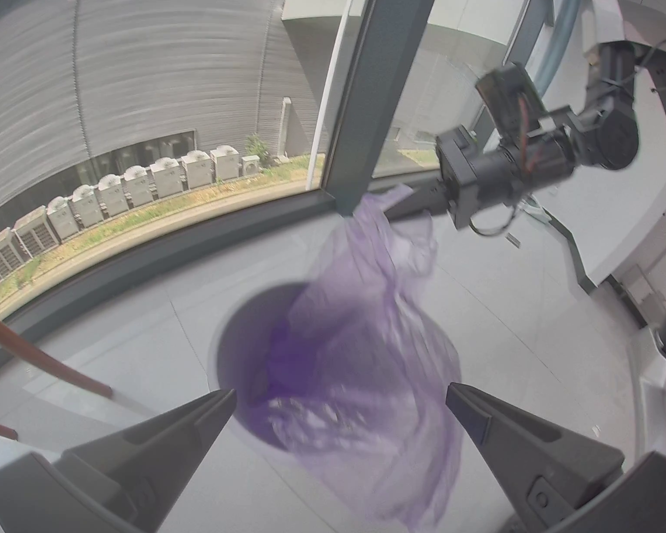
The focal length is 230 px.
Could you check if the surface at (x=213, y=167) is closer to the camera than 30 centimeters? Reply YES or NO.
NO
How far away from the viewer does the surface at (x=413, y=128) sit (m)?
I'd say 0.992 meters.
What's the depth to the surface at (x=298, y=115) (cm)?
Somewhere near 59.0 centimeters.
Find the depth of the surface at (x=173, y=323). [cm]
Its depth is about 42.8 centimeters.
